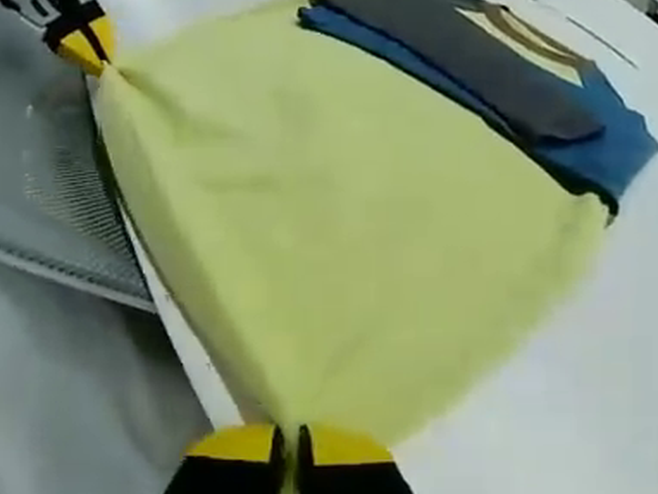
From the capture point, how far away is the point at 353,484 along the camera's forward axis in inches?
2.83

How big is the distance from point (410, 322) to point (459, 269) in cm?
3.4

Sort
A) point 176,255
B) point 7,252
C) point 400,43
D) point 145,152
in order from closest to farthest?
point 7,252, point 176,255, point 145,152, point 400,43

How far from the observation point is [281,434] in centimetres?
10.9

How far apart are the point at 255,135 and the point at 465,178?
11.5cm

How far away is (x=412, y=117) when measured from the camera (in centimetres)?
20.1

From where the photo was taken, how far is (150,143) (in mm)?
186

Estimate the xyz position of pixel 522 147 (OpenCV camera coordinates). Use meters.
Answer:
(0.122, -0.061, 0.198)

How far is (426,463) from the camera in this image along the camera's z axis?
0.373ft

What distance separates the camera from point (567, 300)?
0.144m

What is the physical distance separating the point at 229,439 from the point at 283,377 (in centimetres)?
3.6

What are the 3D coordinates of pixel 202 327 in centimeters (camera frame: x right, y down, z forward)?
(-5.1, 3.4, 14.1)

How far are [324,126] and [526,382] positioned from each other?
0.163 m

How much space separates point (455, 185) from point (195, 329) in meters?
0.140

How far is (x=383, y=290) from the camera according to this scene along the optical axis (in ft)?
0.477

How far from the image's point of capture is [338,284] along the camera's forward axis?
0.147 m

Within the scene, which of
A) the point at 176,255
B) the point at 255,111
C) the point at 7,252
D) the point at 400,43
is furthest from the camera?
the point at 400,43

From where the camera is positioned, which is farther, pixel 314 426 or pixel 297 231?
pixel 297 231

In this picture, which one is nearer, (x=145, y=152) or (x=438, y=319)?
(x=438, y=319)

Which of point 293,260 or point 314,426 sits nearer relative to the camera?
point 314,426

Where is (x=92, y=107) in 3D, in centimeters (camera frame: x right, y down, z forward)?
(-20.1, -12.4, 25.0)

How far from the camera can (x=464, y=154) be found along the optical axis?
0.186 metres

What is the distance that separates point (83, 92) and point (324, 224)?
29.0 cm
